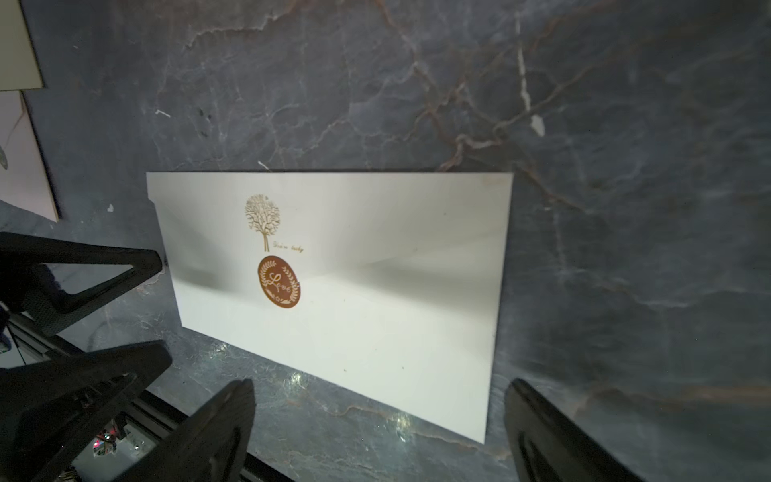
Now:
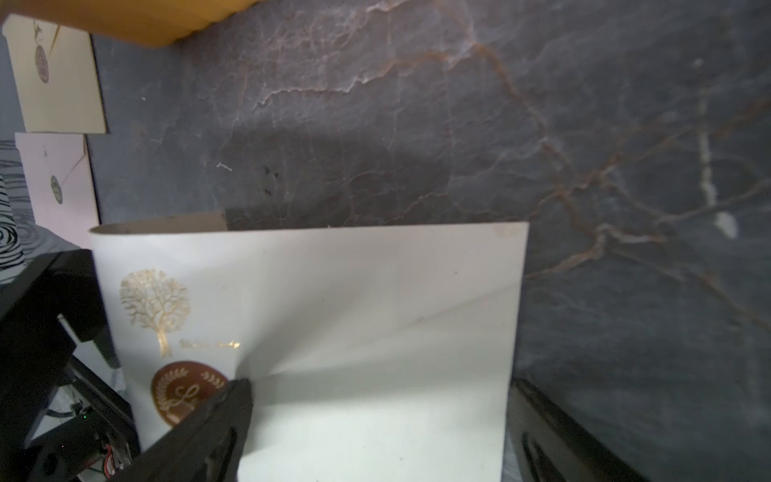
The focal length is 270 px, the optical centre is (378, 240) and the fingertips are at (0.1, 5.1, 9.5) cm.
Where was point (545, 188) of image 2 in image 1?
[418, 108]
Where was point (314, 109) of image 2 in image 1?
[235, 48]
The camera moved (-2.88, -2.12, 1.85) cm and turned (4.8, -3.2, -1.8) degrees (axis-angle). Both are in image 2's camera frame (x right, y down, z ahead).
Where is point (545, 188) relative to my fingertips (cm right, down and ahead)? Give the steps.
Same point in image 1: (418, 108)
Lens distortion: small
Corrected for the turn = (418, 108) rotated by (-4.8, 3.2, 1.8) degrees = (436, 135)
Shift in x = 436 - 545 = -109 px
Pixels from centre = 436 - 378 = 58 px
Depth = (focal length * move right - pixels from centre * move ahead) / shift = (270 * (-2.88) - 58 * 1.85) / (-109) = (-777.6 - 107.3) / (-109) = -884.9 / (-109) = 8.1 cm
Right of the camera ~ 5.0 cm
Down from the camera ~ -1.4 cm
Offset = (right, down, depth) - fingertips = (5.0, -1.4, 8.1) - (0.1, 5.1, 9.5) = (4.9, -6.5, -1.4) cm
Would closing now pinch that exact spot? no
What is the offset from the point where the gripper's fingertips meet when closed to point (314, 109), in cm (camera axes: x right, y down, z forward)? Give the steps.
Same point in image 1: (235, 48)
Lens distortion: small
Corrected for the turn = (235, 48) rotated by (-4.8, 3.2, 1.8) degrees = (266, 81)
Shift in x = 266 - 314 = -48 px
Pixels from centre = 266 - 378 = -112 px
Depth = (focal length * move right - pixels from centre * move ahead) / shift = (270 * (-2.88) - (-112) * 1.85) / (-48) = (-777.6 - (-207.2)) / (-48) = -570.4 / (-48) = 11.9 cm
Right of the camera ~ -2.8 cm
Down from the camera ~ -5.4 cm
Offset = (right, down, depth) - fingertips = (-2.8, -5.4, 11.9) - (0.1, 5.1, 9.5) = (-2.9, -10.5, 2.4) cm
Would closing now pinch that exact spot? no
